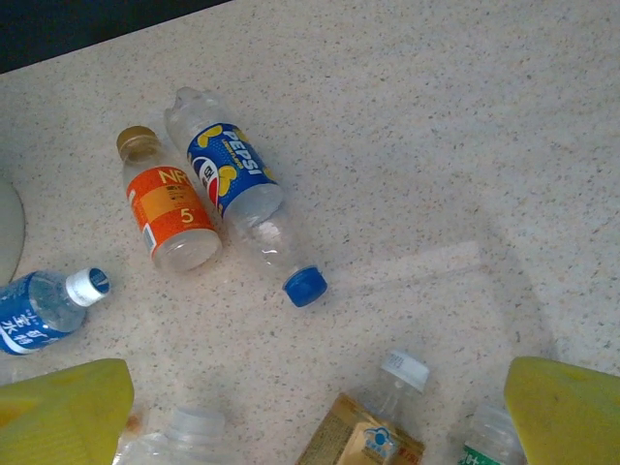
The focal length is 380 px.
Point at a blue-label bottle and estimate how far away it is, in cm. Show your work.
Location: (39, 305)
Edges: (34, 271), (65, 336)
Apparent size = √((65 - 34)² + (336 - 271)²) = 72 px
Real size ≈ 6.1 cm
Depth = focal length · real size / apparent size = 380 · 6.1 / 72 = 32.2 cm
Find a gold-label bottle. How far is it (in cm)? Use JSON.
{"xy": [373, 436], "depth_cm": 22.2}
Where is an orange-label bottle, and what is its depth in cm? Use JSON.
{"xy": [170, 208], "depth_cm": 31.3}
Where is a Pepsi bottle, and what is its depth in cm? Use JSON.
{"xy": [237, 184], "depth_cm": 30.5}
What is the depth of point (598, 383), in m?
0.074
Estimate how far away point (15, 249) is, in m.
0.394
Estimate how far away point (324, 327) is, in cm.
31.3
